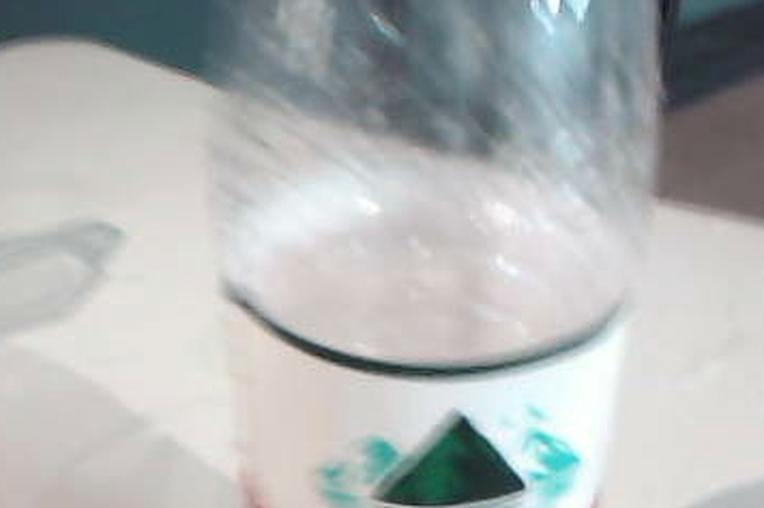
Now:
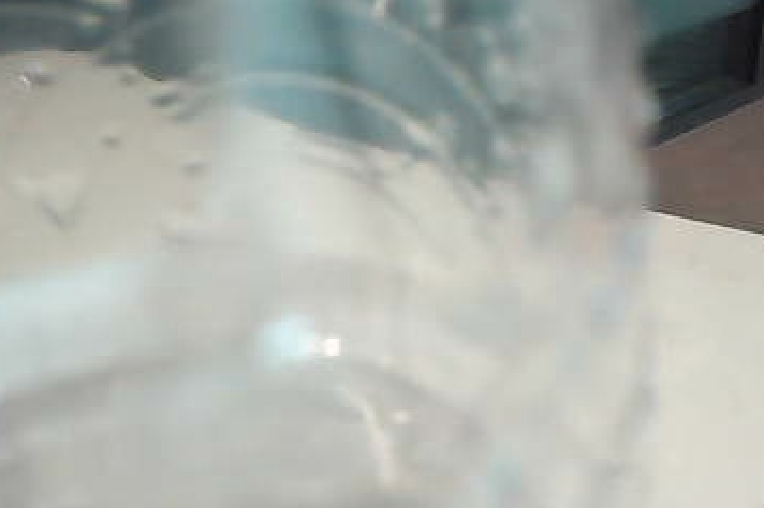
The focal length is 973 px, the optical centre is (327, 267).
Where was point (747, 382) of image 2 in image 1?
[666, 304]
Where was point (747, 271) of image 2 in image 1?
[665, 233]
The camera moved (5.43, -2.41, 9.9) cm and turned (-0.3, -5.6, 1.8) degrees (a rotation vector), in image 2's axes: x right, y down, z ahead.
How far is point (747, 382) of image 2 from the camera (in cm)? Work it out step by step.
In image 1: (666, 304)
Lens distortion: small
Corrected for the turn = (666, 304) rotated by (0.3, 5.6, -1.8) degrees = (778, 288)
Shift in y = 288 - 382 = -94 px
Pixels from centre = 288 - 267 = 21 px
Depth = (focal length * move down - pixels from centre * move ahead) / shift = (973 * (-2.41) - 21 * 9.9) / (-94) = (-2344.93 - 207.9) / (-94) = -2552.83 / (-94) = 27.2 cm
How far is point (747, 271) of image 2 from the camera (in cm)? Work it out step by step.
In image 1: (665, 233)
Lens distortion: small
Corrected for the turn = (665, 233) rotated by (0.3, 5.6, -1.8) degrees = (774, 214)
Shift in y = 214 - 271 = -57 px
Pixels from centre = 214 - 267 = -53 px
Depth = (focal length * move down - pixels from centre * move ahead) / shift = (973 * (-2.41) - (-53) * 9.9) / (-57) = (-2344.93 - (-524.7)) / (-57) = -1820.23 / (-57) = 31.9 cm
